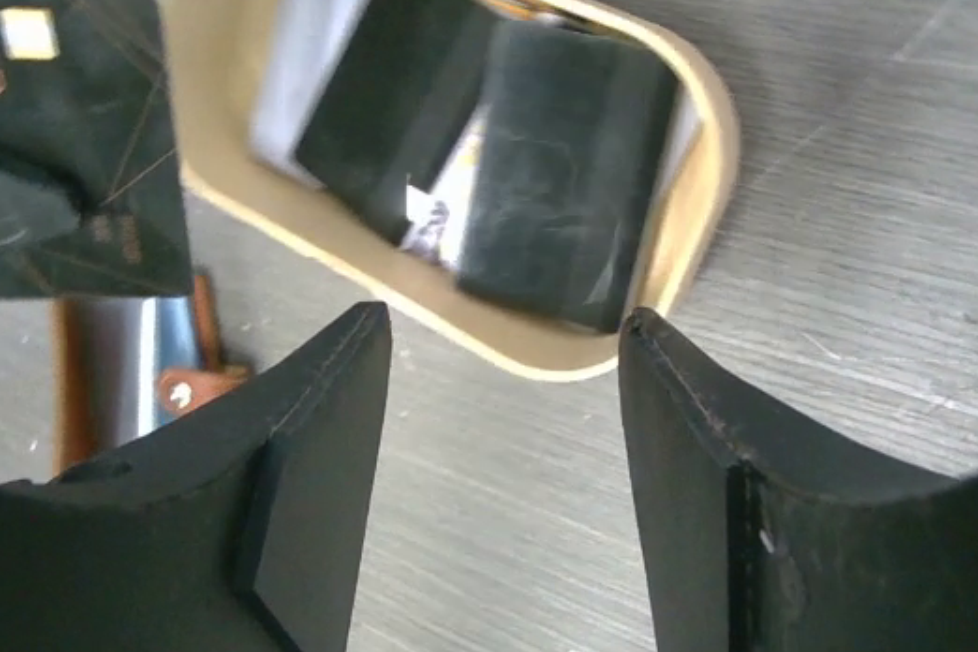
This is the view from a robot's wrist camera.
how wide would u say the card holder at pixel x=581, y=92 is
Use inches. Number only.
2.0
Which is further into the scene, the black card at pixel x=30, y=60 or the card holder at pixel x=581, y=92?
card holder
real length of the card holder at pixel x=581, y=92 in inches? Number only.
3.3
